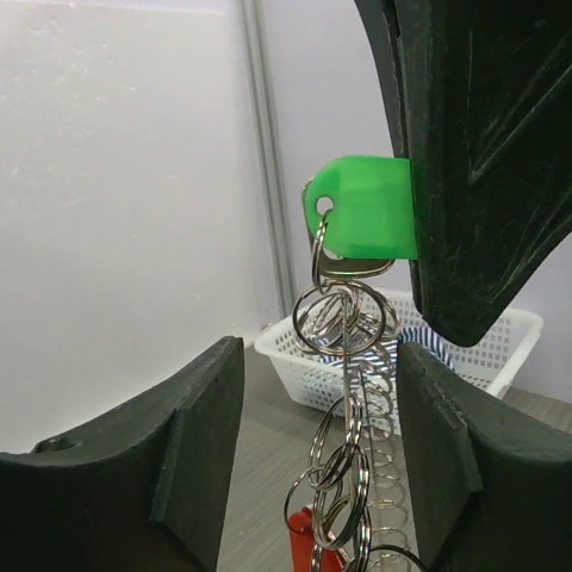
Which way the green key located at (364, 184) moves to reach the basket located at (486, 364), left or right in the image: right.
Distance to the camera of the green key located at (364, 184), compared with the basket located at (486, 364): closer.
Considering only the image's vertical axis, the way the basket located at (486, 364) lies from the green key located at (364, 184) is down.
